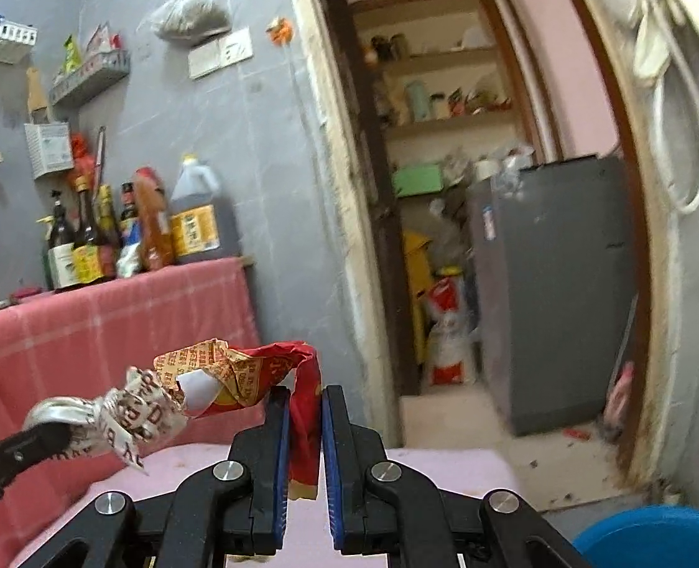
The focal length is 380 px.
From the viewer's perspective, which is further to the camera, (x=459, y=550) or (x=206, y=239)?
(x=206, y=239)

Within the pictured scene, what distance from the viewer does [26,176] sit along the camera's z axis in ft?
2.285

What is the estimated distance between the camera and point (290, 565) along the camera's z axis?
241 millimetres

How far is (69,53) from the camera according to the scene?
72.5cm

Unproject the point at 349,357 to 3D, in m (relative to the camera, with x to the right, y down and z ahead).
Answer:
(0.002, 0.158, 0.816)

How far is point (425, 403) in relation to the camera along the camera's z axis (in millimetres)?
1524

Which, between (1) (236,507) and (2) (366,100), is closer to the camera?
(1) (236,507)

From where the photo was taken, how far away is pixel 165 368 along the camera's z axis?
0.113 m

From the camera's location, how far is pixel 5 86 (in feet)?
1.969

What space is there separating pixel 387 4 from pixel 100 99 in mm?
1648

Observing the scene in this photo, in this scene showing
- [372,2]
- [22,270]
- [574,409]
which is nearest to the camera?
[22,270]

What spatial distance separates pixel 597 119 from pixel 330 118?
1.051 m

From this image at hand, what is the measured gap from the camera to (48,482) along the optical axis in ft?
0.948

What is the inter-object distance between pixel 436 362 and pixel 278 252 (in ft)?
3.614

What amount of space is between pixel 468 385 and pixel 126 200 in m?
1.496

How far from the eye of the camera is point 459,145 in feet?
6.223

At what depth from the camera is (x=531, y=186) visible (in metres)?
0.999

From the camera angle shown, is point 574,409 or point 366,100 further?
point 366,100

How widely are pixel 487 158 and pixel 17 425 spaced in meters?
2.078

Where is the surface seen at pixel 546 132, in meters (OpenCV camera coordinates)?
(1.004, -0.751, 1.622)

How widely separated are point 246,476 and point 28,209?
40.81 inches

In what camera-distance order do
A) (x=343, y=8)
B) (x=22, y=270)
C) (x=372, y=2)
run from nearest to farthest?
(x=22, y=270)
(x=343, y=8)
(x=372, y=2)

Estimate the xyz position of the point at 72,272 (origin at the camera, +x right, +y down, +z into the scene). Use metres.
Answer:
(-0.626, -0.033, 0.706)
